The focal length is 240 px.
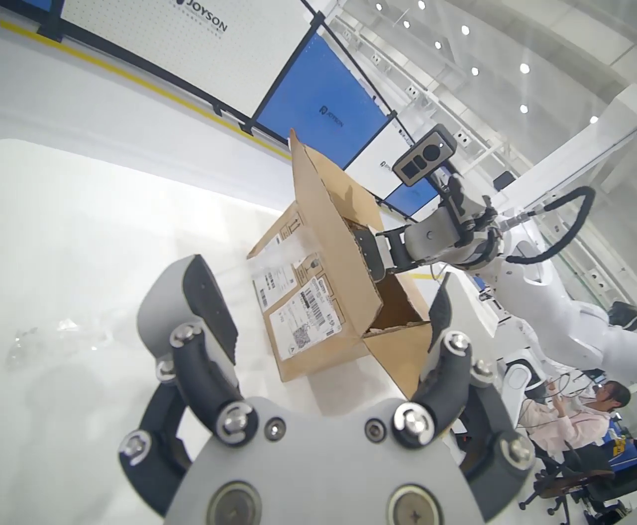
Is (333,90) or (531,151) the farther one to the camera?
(531,151)

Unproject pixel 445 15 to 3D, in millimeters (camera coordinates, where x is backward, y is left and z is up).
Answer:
(-4287, -2366, 4907)

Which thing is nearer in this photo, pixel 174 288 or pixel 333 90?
pixel 174 288

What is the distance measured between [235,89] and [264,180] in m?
0.840

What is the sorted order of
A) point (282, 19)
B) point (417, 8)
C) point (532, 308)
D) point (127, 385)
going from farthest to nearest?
point (417, 8) > point (282, 19) > point (532, 308) > point (127, 385)

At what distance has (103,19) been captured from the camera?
1.341 meters

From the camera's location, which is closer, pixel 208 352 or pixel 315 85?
pixel 208 352

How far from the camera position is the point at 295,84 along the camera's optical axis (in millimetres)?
2172

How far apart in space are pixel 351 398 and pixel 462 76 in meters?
6.877

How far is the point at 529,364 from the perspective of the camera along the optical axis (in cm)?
158.8

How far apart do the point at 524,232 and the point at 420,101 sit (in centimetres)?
614.6

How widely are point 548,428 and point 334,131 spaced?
11.630 ft

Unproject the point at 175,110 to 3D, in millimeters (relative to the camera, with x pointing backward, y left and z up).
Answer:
(-1794, 1182, 1200)

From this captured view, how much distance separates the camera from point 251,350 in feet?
1.184

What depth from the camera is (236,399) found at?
0.066 metres

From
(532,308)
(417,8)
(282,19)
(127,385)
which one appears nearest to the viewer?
(127,385)

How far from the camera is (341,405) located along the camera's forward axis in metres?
0.407

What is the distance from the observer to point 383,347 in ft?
0.938

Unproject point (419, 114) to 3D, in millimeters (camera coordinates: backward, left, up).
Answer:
(-5112, -2070, 3267)

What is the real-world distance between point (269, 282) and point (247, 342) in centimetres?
10.4

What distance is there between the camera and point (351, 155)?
3167 mm

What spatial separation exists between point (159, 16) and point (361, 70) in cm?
173.8

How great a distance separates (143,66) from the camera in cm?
167.5
